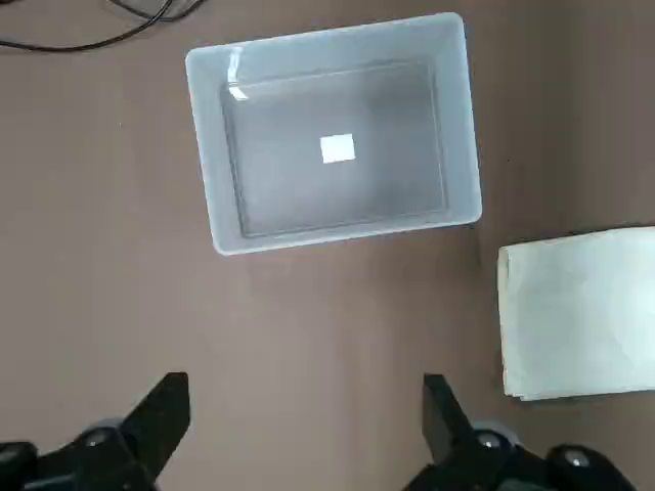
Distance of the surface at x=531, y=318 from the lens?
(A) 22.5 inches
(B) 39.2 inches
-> (A)
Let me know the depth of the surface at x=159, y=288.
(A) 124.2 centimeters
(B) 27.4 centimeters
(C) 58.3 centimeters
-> (C)
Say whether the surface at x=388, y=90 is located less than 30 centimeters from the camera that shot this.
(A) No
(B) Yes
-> (A)
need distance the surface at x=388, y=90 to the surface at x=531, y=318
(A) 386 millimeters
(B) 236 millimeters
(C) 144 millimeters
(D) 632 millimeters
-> (A)
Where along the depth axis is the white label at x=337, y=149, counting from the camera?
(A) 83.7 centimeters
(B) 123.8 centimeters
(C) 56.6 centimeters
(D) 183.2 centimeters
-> (C)
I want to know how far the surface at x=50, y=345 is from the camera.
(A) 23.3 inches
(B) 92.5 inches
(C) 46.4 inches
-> (A)
